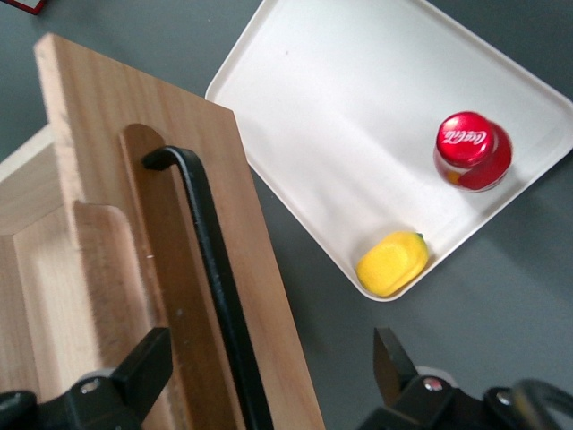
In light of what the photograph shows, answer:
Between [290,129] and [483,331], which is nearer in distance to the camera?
[483,331]

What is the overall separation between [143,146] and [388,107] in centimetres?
29.9

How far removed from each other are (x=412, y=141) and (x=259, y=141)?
202 millimetres

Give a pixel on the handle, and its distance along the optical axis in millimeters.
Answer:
(210, 270), 148 millimeters

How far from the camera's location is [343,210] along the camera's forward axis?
0.422 metres

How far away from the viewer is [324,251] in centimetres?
43.6

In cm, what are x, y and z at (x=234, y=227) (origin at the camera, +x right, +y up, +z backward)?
(-3.6, -0.7, -22.2)

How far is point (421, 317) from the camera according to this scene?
38.5 centimetres

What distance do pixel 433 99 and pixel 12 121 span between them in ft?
2.926

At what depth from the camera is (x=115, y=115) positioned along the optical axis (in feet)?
0.564

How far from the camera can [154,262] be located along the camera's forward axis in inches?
6.18

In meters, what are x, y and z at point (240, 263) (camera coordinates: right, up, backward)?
(-0.031, -0.030, -0.215)

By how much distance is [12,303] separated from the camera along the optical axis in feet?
1.117

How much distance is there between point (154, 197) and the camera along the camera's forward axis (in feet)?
0.556

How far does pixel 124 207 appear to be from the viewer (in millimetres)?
159

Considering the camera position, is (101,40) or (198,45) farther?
(101,40)

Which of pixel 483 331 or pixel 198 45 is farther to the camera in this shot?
pixel 198 45

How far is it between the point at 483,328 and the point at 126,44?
68.5 centimetres
